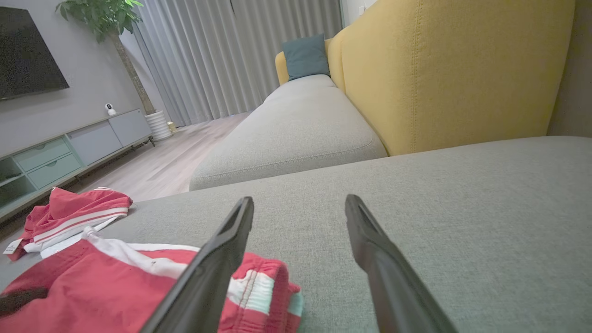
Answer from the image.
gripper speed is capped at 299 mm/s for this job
> How far does the camera sit from pixel (384, 148) in m? Digits only.
0.59
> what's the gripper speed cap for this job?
299 mm/s
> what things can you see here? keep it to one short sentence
a grey and yellow sofa with red and white clothes on it, a cushion, a potted plant, curtains, a low cabinet and a wall-mounted tv.
> How much distance separates the camera from pixel (498, 243) in m? Digits only.
0.18
> Where along the depth axis is the garment at pixel (74, 210), counting from the camera in m? Digits only.
0.40
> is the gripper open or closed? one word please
open
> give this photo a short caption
gripper over a sofa in a living room
